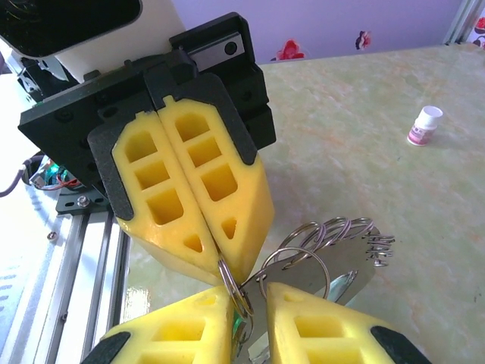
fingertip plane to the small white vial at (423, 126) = 0.326 m.
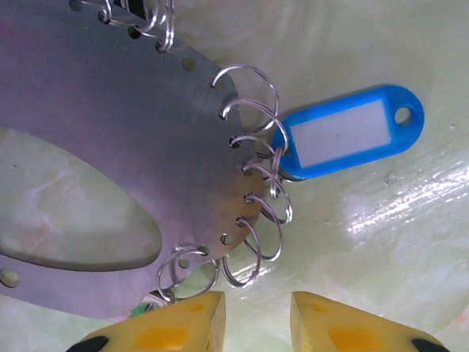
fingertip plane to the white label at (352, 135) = 0.029 m.
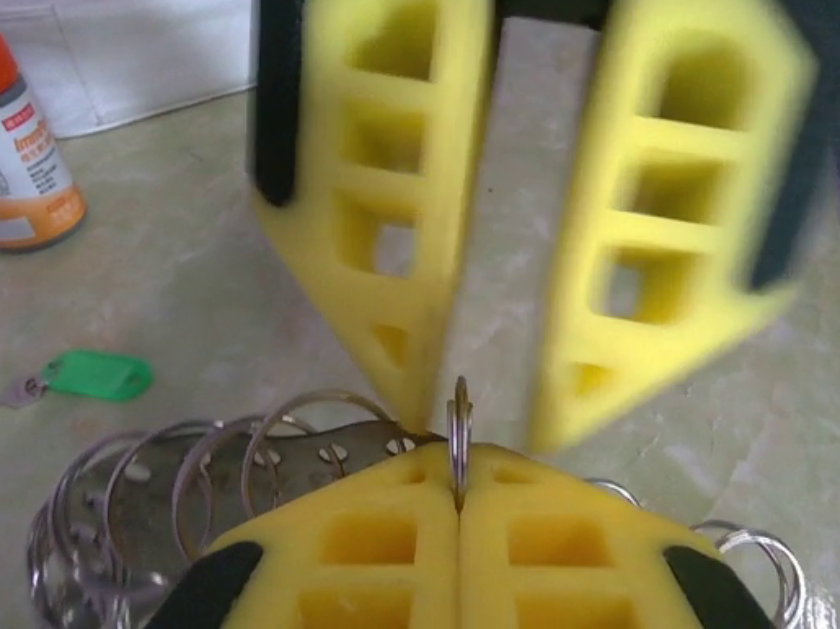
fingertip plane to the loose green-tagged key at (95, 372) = 0.146 m.
